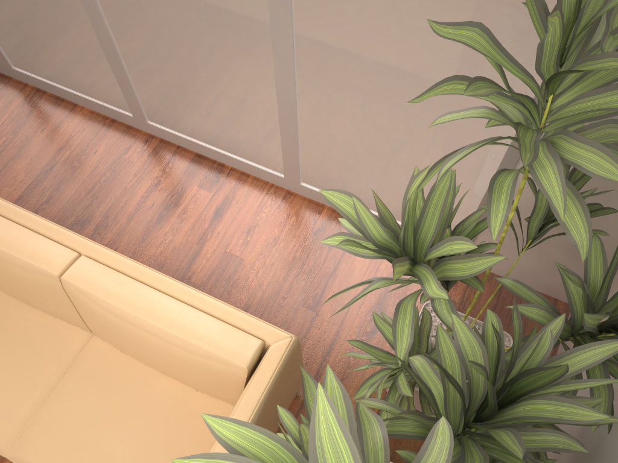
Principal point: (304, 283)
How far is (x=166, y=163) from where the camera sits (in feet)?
10.5

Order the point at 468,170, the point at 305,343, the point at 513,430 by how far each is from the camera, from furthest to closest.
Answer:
the point at 305,343 > the point at 468,170 > the point at 513,430

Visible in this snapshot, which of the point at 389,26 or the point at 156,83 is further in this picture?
the point at 156,83

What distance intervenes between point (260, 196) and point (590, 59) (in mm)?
2233

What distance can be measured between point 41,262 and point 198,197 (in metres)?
1.23

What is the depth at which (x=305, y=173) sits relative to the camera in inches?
113

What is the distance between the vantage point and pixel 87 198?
3.11 metres

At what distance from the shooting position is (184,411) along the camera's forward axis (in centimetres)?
218

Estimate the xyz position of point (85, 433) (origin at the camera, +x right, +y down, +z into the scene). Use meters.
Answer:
(-0.88, 0.60, 2.14)

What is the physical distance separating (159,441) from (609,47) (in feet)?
6.36

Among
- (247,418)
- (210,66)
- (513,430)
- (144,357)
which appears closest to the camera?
(513,430)

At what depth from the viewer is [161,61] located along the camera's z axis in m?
2.60

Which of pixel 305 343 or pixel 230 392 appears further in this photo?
pixel 305 343

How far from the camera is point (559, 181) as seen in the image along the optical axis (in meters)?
1.13

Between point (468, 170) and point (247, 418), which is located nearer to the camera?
point (247, 418)

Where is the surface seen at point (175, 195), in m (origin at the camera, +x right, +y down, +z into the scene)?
(-0.76, -0.51, 3.11)

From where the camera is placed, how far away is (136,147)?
10.7ft

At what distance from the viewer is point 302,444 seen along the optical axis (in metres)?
1.19

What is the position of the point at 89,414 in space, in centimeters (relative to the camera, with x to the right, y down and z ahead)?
(-88, 54, 217)

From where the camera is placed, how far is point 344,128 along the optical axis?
2402 millimetres

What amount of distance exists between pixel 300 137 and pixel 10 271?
4.65ft

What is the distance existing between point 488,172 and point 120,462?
74.6 inches

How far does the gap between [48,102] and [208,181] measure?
4.07ft
